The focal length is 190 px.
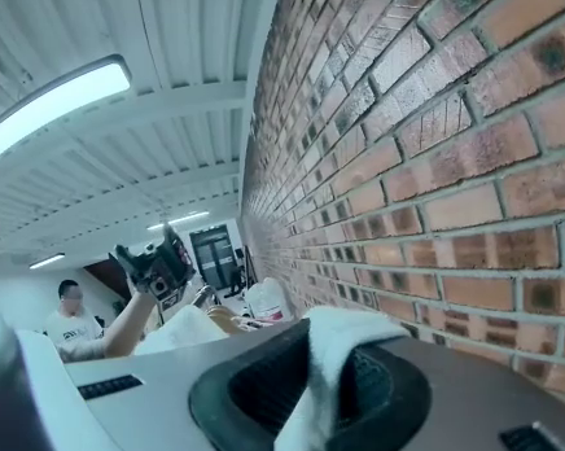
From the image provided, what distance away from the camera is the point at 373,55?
0.241 metres

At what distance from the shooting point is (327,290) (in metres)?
0.712

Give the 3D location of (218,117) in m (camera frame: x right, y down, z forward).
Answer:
(-0.606, -0.974, 1.659)

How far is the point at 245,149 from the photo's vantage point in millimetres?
1636

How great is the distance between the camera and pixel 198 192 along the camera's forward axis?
10.858ft

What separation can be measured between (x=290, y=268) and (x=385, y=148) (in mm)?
957

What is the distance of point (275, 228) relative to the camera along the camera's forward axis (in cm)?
127.5

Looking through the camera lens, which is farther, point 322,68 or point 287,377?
point 322,68

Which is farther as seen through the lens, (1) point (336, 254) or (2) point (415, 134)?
(1) point (336, 254)

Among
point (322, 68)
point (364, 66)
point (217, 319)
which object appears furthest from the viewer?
point (217, 319)

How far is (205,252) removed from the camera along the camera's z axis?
512.6 cm

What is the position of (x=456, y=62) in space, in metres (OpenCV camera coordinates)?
(0.192, -0.193, 0.133)

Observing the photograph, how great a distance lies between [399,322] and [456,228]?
0.263 metres

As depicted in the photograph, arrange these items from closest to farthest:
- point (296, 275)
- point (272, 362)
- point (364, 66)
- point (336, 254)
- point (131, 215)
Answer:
point (272, 362) < point (364, 66) < point (336, 254) < point (296, 275) < point (131, 215)

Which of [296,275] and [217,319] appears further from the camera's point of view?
[296,275]

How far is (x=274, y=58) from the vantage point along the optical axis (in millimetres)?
624

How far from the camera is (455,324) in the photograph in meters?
0.221

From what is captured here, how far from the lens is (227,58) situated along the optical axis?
42.89 inches

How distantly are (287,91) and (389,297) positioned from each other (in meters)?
0.692

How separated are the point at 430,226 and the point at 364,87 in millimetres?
267

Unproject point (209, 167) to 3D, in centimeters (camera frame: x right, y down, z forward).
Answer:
(-99.2, -76.3, 256.6)

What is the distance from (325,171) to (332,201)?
0.082 m

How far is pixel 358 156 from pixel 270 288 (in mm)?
1261
